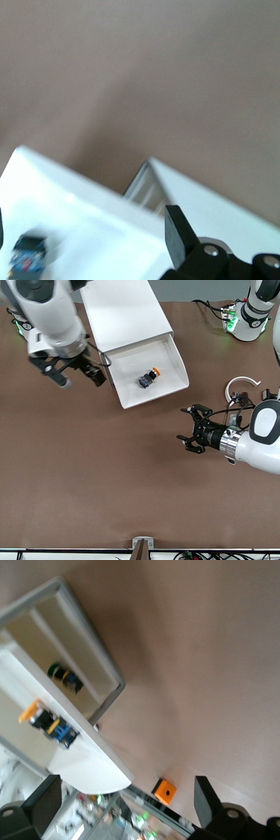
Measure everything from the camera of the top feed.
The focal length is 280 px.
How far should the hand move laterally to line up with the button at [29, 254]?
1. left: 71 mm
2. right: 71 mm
1
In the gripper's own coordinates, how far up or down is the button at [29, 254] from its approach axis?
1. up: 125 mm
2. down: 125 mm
2
